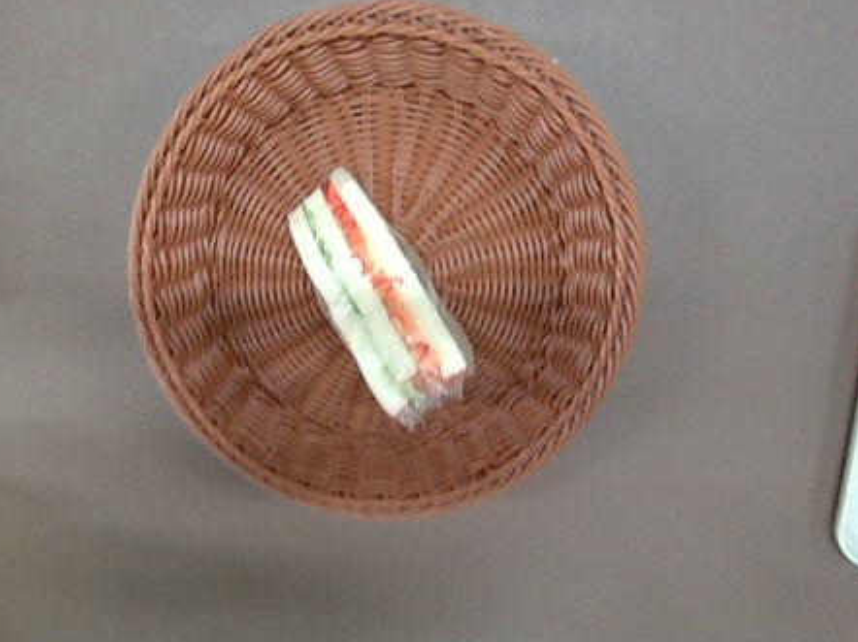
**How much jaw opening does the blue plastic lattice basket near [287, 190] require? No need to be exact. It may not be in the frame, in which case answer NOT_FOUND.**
NOT_FOUND

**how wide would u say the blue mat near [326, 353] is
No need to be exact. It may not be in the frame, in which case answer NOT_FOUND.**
NOT_FOUND

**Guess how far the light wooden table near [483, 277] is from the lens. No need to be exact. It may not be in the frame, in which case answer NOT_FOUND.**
NOT_FOUND

